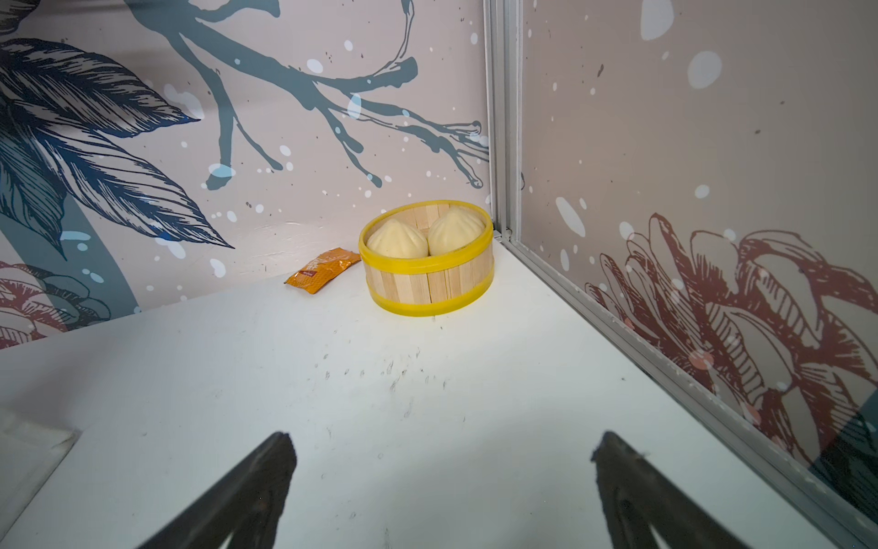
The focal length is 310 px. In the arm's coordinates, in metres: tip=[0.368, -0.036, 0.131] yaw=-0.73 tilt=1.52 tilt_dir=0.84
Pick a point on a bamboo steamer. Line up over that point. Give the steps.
Bamboo steamer: pixel (428, 284)
Spot straight below the gripper: below the image
Gap right in the image ≈ -0.021 m
Gap up in the image ≈ 0.220 m
Image right, in the arm's axes = (cos(yaw), sin(yaw)) = (cos(-0.73), sin(-0.73)) = (0.745, -0.667)
Image up, in the arm's axes = (-sin(yaw), cos(yaw)) = (0.667, 0.745)
Move = gap right · image right + gap up · image up = -0.021 · (0.745, -0.667) + 0.220 · (0.667, 0.745) = (0.131, 0.178) m
New position = tip + move = (0.368, -0.036) + (0.131, 0.178) = (0.499, 0.142) m
Length of the move = √(0.131² + 0.178²) = 0.221 m
Lined up before the move (within 0.02 m)? 0.221 ≥ 0.02, so no
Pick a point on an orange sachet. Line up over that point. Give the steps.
Orange sachet: pixel (323, 271)
Spot straight below the gripper: below the image
Gap right in the image ≈ -0.173 m
Gap up in the image ≈ 0.313 m
Image right, in the arm's axes = (cos(yaw), sin(yaw)) = (cos(-0.73), sin(-0.73)) = (0.745, -0.667)
Image up, in the arm's axes = (-sin(yaw), cos(yaw)) = (0.667, 0.745)
Move = gap right · image right + gap up · image up = -0.173 · (0.745, -0.667) + 0.313 · (0.667, 0.745) = (0.080, 0.349) m
New position = tip + move = (0.368, -0.036) + (0.080, 0.349) = (0.448, 0.313) m
Length of the move = √(0.080² + 0.349²) = 0.358 m
Lined up before the move (within 0.02 m)? 0.358 ≥ 0.02, so no
